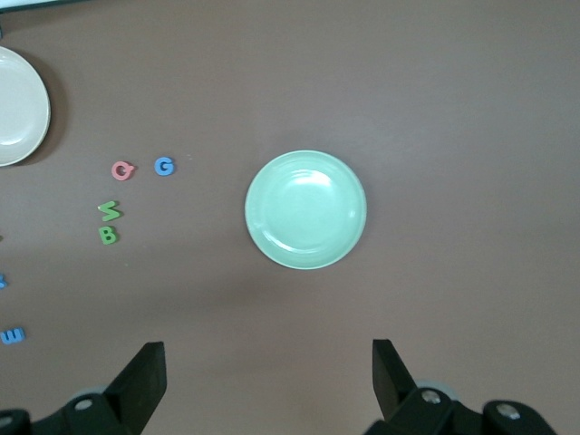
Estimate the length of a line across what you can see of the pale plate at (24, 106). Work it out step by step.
Real size ≈ 16.0 cm
Edge pixels: (24, 60), (24, 158)
Size in the image = 158 - 60 = 98 px
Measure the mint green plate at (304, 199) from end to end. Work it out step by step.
Real size ≈ 19.9 cm
Edge pixels: (246, 209), (365, 209)
Size in the image = 365 - 246 = 119 px
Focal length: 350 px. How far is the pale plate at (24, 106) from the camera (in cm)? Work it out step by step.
Distance = focal length · real size / size in the image = 350 · 16.0 / 98 = 57.1 cm
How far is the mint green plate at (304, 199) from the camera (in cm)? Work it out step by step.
Distance = focal length · real size / size in the image = 350 · 19.9 / 119 = 58.5 cm
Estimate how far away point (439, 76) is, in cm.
57.5
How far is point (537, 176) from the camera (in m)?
0.585
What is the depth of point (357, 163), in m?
0.594
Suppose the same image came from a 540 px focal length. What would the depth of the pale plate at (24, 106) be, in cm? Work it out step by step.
Distance = focal length · real size / size in the image = 540 · 16.0 / 98 = 88.2 cm
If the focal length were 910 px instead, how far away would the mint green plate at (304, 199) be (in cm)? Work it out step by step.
Distance = focal length · real size / size in the image = 910 · 19.9 / 119 = 152.2 cm
